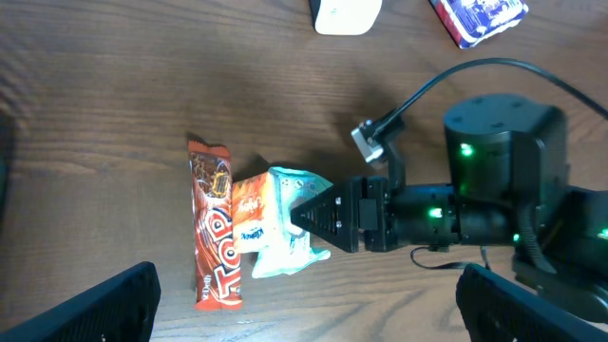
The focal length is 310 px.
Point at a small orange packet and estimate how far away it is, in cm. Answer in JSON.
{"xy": [256, 229], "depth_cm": 30.4}
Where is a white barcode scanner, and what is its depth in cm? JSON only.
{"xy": [343, 17], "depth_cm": 42.2}
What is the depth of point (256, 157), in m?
0.375
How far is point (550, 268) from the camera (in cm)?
19.7
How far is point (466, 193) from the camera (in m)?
0.231
